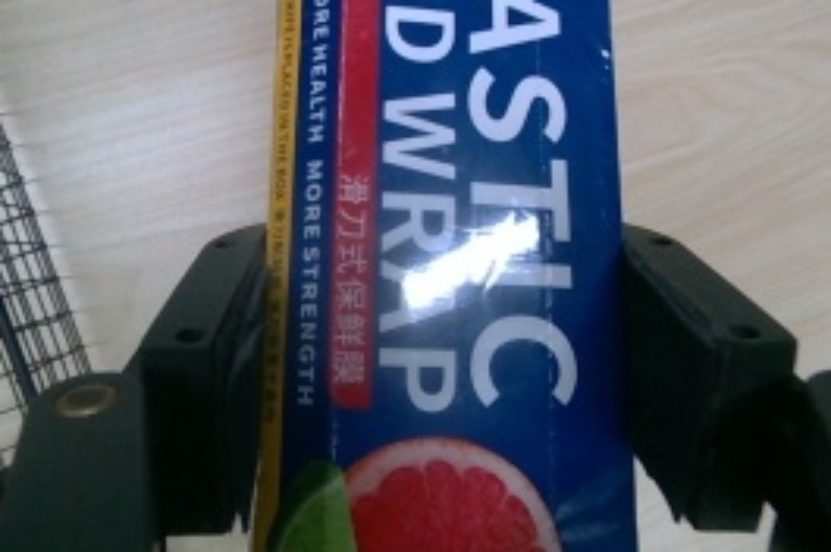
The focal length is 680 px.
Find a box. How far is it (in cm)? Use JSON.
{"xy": [446, 475], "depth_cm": 8.0}
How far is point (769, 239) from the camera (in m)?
0.309
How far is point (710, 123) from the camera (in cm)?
30.5
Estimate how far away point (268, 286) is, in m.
0.088
